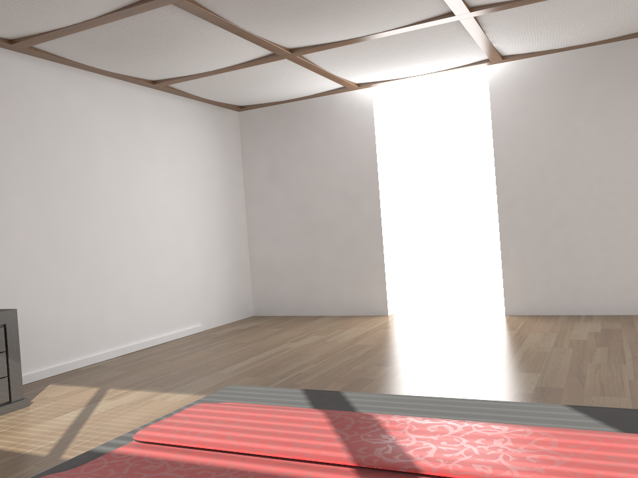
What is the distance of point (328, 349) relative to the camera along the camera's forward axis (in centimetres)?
469

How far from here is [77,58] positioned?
4.36 meters

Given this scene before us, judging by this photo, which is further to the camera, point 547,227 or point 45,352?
point 547,227

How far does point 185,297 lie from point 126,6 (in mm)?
3117

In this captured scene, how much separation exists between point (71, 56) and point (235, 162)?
2.72 meters

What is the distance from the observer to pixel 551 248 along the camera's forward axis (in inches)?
217

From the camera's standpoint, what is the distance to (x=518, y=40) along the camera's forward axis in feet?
15.3

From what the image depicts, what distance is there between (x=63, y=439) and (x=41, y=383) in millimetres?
1483

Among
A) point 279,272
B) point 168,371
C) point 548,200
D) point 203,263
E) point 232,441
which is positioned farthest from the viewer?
point 279,272

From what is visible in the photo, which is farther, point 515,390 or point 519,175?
point 519,175

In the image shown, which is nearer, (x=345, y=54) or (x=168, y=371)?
(x=168, y=371)

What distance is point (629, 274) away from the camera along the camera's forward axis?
17.2ft

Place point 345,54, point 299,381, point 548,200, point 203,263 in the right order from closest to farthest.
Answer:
point 299,381 < point 345,54 < point 548,200 < point 203,263

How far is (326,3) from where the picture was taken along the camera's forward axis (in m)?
3.55

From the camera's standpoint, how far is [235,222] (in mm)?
6784

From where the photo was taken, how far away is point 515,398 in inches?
121

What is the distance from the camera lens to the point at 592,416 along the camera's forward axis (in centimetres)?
183

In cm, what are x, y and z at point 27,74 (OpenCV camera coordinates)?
(-220, -124, 441)

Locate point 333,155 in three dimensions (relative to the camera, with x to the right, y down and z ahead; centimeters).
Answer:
(16, -93, 646)

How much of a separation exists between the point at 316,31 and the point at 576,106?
8.92ft

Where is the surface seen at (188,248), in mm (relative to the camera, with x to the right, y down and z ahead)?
(-1333, 94, 5998)

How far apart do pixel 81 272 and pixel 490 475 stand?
163 inches

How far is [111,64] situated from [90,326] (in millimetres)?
2101
